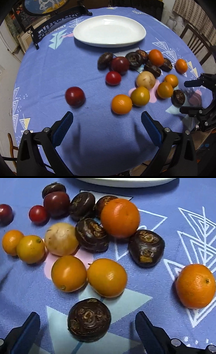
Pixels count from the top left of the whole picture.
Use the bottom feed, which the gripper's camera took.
The dark brown fruit near <89, 318> is how far from the lone orange near <195, 285> (m)? No need to be exact. Digits only.
=> 0.10
between the dark brown fruit near <89, 318> and the surface at <28, 182> which is further from camera
=> surface at <28, 182>
From the camera, how far is the surface at <109, 313> (m)? No need to be exact. Digits only.
=> 0.13
Can you tell if the lone orange near <195, 285> is more than 0.048 m away from the camera?
=> Yes
Let me know the depth of the surface at <151, 333>. Report lengths in m. No need to be exact. Digits only.
=> 0.08
Which is at less depth: the surface at <127, 243> or the surface at <160, 255>?
=> surface at <160, 255>
Checking: how far is the surface at <206, 303> from my camera right now (m)? No need to be exact. Digits only.
=> 0.11
Estimate depth: the surface at <64, 338>. Report lengths in m. No need to be exact. Digits only.
=> 0.13
